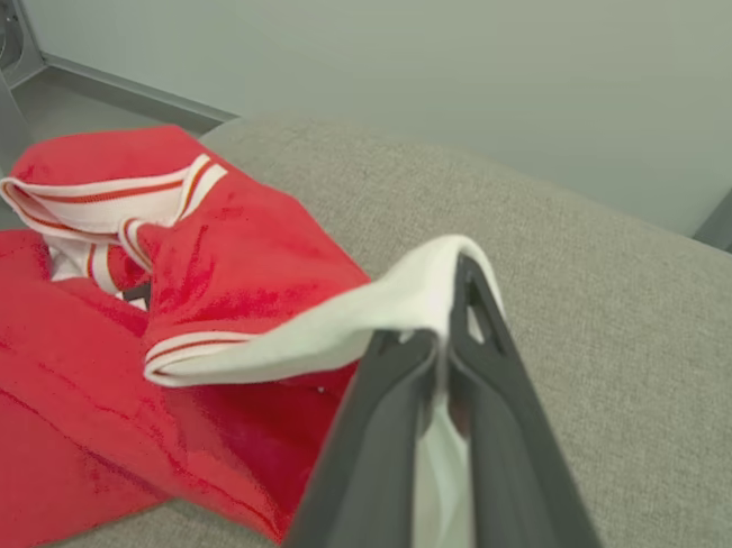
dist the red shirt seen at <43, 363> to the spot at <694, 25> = 57 centimeters
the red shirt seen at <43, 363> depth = 21 centimeters
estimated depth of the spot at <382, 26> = 60 centimeters
